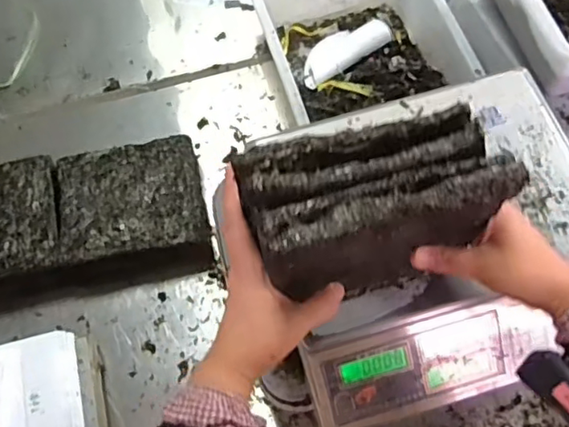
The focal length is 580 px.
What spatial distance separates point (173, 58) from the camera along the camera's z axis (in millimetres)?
1009

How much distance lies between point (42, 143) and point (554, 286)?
31.89 inches

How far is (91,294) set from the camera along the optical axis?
2.736ft

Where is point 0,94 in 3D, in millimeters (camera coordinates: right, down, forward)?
(-488, -205, 1002)

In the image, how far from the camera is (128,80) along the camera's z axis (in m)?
0.991

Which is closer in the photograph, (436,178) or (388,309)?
(436,178)

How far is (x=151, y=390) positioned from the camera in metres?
0.772

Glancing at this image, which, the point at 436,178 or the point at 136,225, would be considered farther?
the point at 136,225

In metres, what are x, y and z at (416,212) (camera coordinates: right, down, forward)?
(0.085, -0.001, 0.377)

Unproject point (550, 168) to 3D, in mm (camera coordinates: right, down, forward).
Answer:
(271, -46, 596)

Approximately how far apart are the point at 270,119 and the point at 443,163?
1.903ft

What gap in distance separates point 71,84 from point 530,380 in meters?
0.851

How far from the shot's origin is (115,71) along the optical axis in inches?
39.41

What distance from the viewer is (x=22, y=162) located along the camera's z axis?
0.848 m

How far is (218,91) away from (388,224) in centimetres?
65.2

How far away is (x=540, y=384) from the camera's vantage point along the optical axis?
0.449 meters

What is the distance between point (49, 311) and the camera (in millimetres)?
835

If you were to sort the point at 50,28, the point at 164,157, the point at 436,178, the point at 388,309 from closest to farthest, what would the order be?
the point at 436,178 → the point at 388,309 → the point at 164,157 → the point at 50,28

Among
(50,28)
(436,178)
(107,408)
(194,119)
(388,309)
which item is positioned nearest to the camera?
(436,178)

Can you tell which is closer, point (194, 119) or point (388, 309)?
point (388, 309)

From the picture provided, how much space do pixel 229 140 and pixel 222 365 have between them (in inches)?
21.31

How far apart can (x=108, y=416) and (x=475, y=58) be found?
70.6 cm

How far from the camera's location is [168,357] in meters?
0.792
